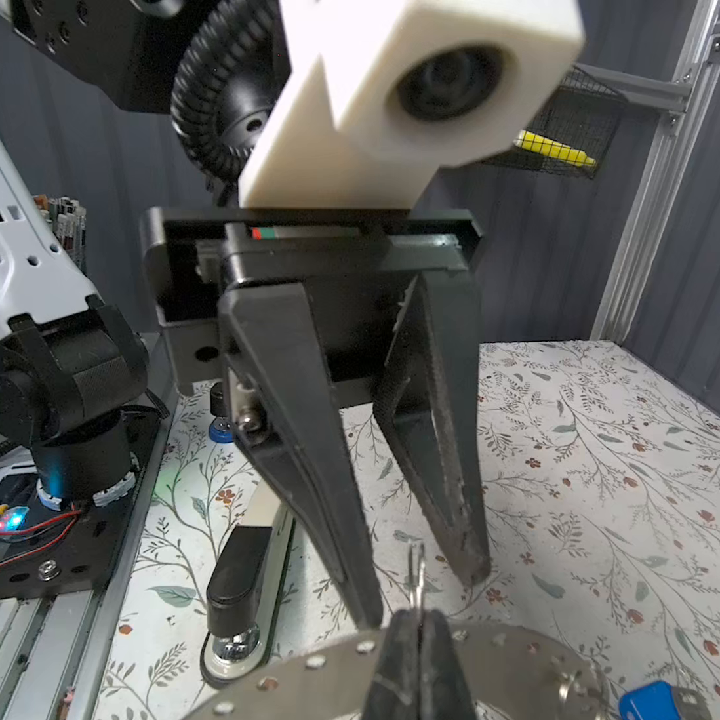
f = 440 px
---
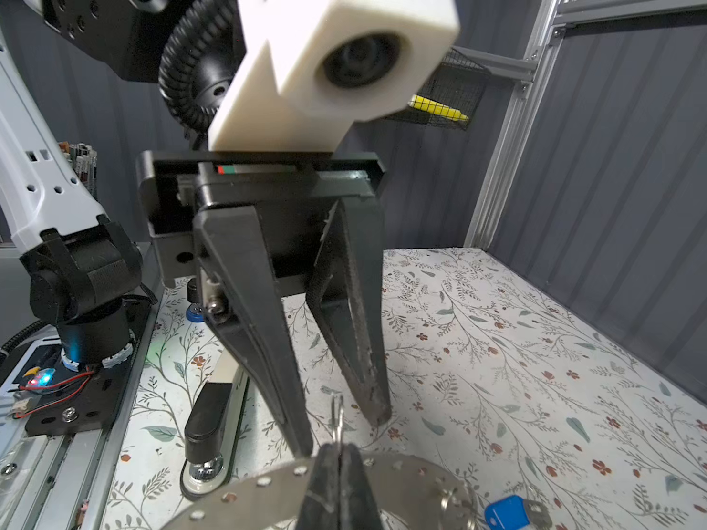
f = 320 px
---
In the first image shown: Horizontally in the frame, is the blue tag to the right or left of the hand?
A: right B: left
A
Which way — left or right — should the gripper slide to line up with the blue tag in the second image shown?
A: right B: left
A
